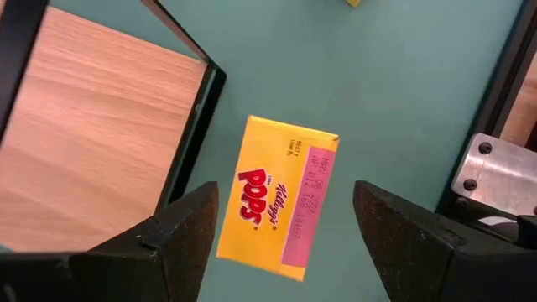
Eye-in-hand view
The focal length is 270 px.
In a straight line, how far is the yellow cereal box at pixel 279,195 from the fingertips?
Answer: 13 millimetres
